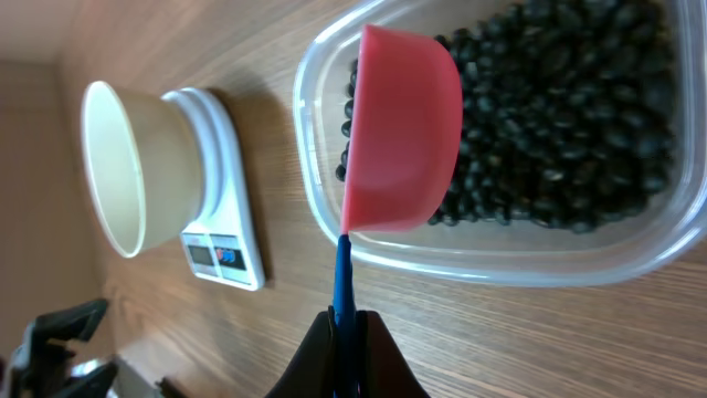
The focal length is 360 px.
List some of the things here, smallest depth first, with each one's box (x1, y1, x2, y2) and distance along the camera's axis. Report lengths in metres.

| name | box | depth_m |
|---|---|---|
| clear plastic container | [293, 0, 707, 286] | 0.113 |
| black bean | [637, 45, 672, 75] | 0.115 |
| black bean | [641, 71, 676, 121] | 0.116 |
| black bean | [642, 168, 668, 193] | 0.118 |
| black bean | [606, 157, 634, 186] | 0.126 |
| black bean | [603, 124, 633, 148] | 0.127 |
| black bean | [570, 214, 597, 234] | 0.133 |
| black bean | [495, 206, 511, 226] | 0.164 |
| white cup | [82, 82, 204, 258] | 0.288 |
| white kitchen scale | [162, 87, 264, 291] | 0.393 |

